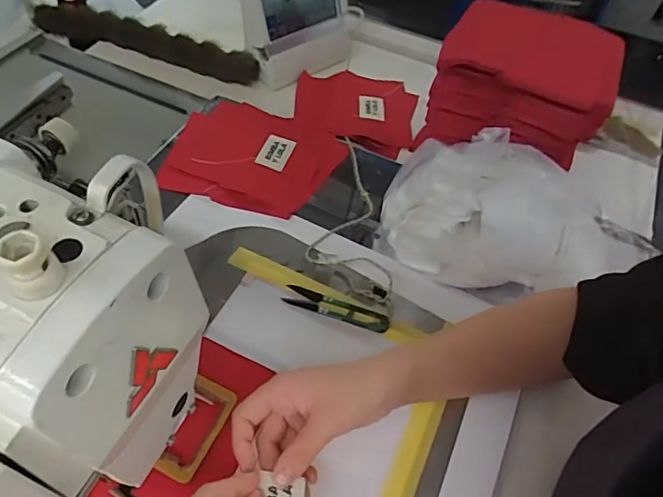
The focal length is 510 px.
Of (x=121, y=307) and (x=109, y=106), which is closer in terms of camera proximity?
(x=121, y=307)

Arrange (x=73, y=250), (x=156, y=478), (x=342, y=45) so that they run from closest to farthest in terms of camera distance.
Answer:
(x=73, y=250), (x=156, y=478), (x=342, y=45)

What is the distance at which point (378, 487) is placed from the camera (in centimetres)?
42.1

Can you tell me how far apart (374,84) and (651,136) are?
432 millimetres

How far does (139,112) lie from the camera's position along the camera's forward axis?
664mm

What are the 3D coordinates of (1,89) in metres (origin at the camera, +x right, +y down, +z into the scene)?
(-0.447, -0.215, 0.655)

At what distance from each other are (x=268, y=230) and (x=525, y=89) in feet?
1.051

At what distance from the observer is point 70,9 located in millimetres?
745

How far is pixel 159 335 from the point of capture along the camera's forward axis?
0.235 m

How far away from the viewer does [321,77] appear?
0.769 meters

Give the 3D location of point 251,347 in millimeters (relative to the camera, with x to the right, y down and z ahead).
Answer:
(-75, 93, 469)

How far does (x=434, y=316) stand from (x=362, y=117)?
32.8 centimetres

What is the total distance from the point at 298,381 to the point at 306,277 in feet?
0.524

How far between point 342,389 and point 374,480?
10.9cm

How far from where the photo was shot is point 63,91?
573 millimetres

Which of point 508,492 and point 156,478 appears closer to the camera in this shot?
point 156,478

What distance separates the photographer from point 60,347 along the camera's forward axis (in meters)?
0.183

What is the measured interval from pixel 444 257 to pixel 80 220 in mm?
380

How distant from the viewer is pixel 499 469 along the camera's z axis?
44.2 cm

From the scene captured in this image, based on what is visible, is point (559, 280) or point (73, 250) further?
point (559, 280)

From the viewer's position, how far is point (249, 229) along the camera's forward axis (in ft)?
1.795

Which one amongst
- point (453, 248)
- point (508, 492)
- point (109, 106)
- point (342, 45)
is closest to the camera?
point (508, 492)

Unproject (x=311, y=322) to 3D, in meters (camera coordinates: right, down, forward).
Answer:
(-0.020, 0.071, 0.490)
